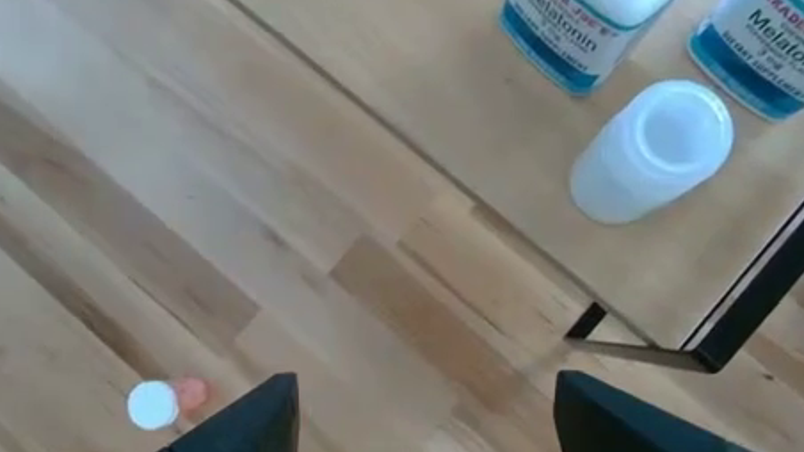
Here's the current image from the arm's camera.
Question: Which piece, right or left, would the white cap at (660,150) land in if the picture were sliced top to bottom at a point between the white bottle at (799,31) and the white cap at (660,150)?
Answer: left

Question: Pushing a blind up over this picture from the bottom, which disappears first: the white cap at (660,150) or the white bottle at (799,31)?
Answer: the white cap

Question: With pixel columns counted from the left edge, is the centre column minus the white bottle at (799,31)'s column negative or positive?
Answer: negative

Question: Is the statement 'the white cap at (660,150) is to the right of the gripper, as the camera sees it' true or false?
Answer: true

